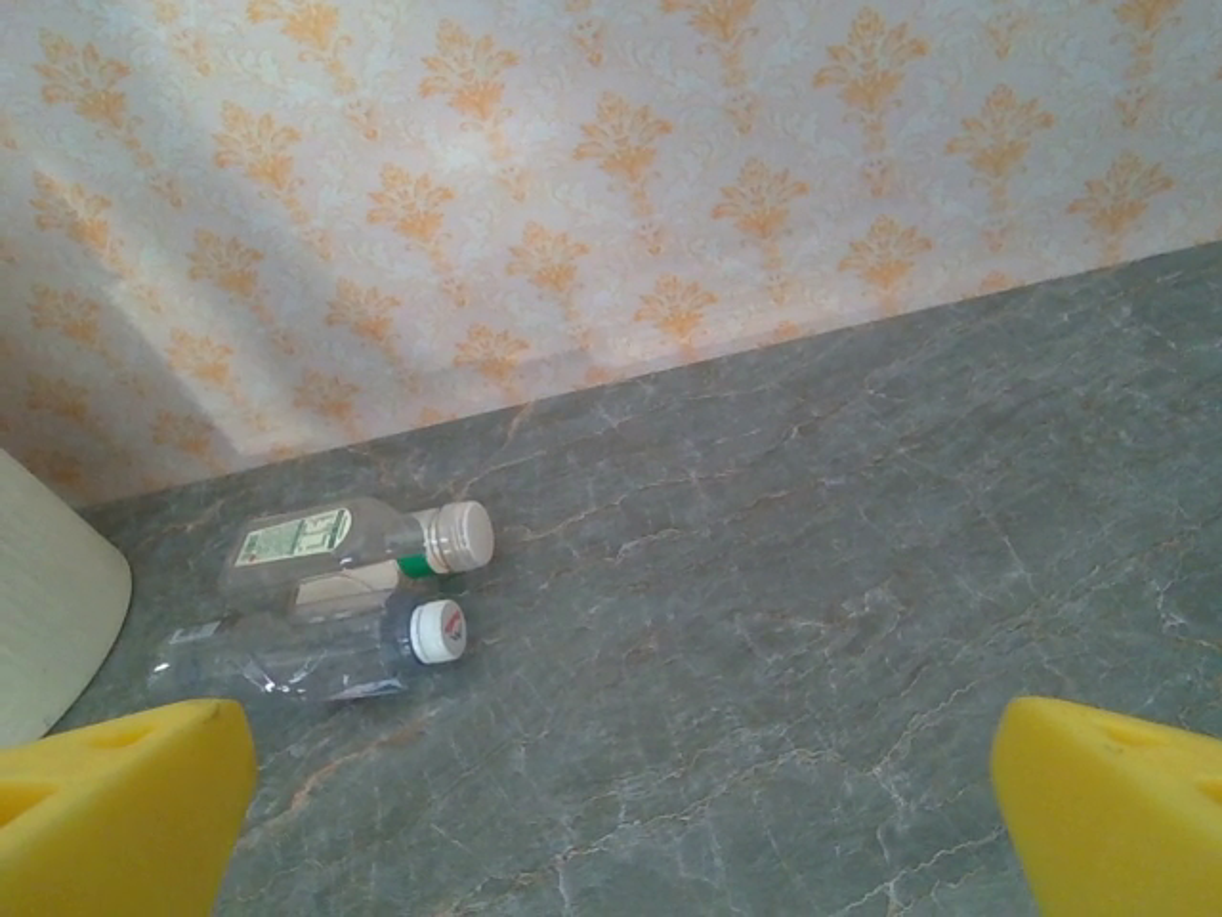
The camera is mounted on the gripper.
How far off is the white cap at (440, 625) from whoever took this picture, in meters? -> 0.392 meters
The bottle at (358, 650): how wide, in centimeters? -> 4.6 centimeters
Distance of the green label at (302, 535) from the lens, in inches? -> 17.6 inches
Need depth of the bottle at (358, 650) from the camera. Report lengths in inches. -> 15.6 inches
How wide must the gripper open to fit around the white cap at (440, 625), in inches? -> 1.1 inches
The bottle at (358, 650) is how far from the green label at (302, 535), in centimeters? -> 9.1 centimeters
